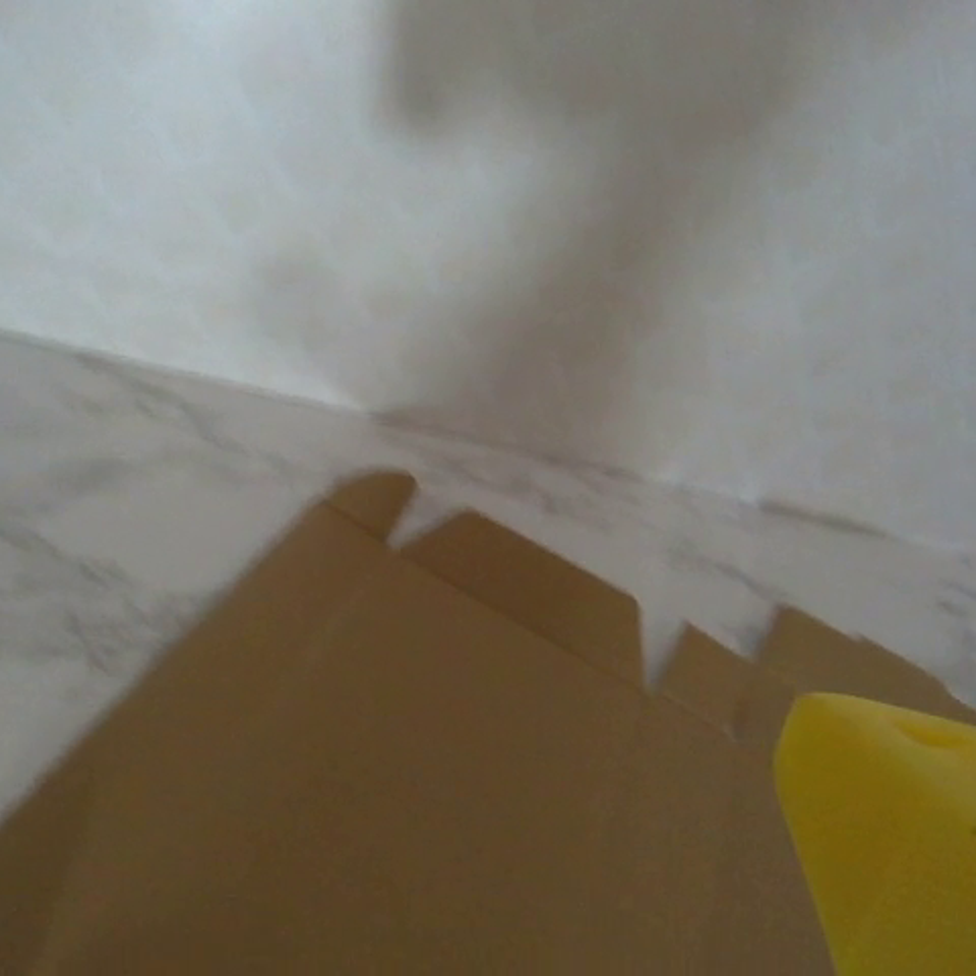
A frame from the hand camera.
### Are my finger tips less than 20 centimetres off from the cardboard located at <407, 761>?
No

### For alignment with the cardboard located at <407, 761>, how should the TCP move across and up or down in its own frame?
Right: 1.2 centimetres / down: 21.0 centimetres

